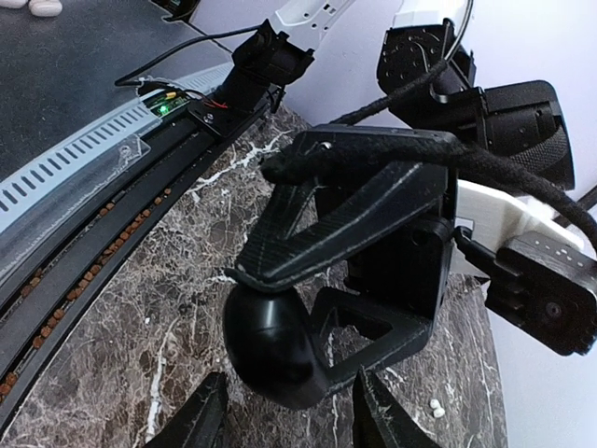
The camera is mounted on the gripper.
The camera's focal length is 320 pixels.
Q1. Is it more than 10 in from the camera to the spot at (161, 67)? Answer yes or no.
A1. Yes

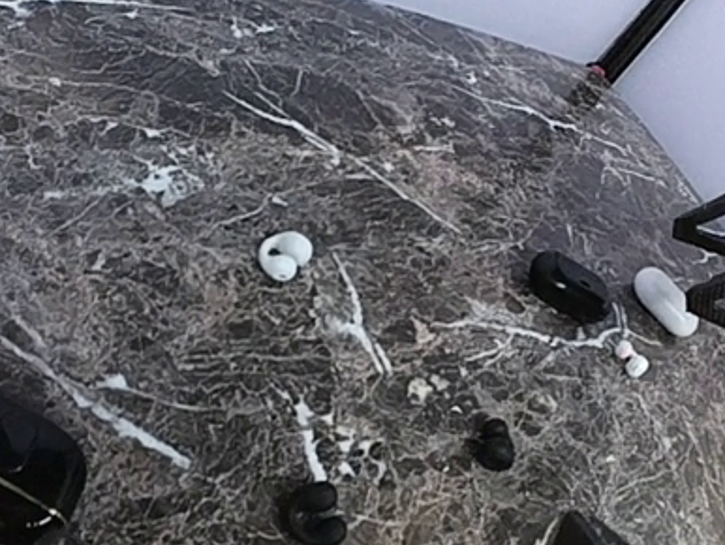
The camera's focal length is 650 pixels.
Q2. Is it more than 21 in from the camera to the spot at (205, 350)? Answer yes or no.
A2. No

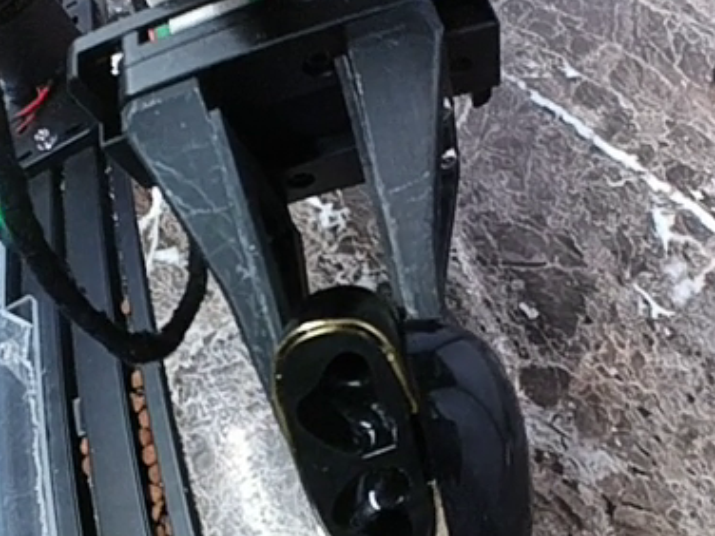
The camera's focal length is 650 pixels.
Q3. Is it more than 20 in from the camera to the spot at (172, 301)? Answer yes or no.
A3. No

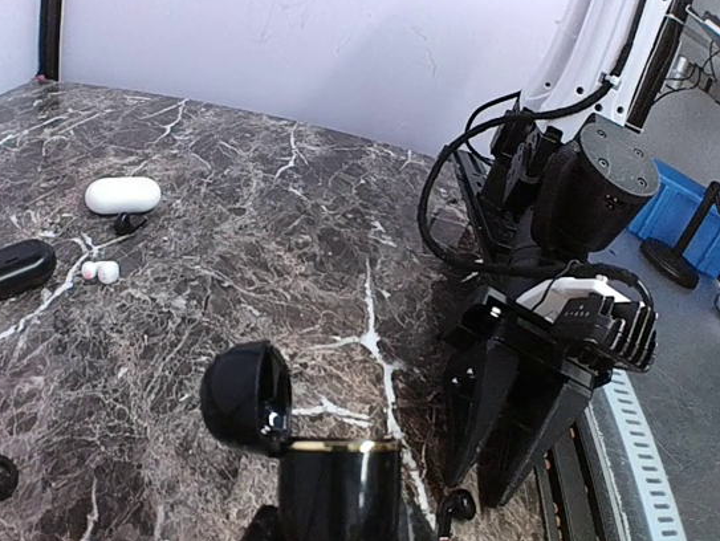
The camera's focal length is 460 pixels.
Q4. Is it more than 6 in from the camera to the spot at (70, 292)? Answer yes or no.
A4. Yes

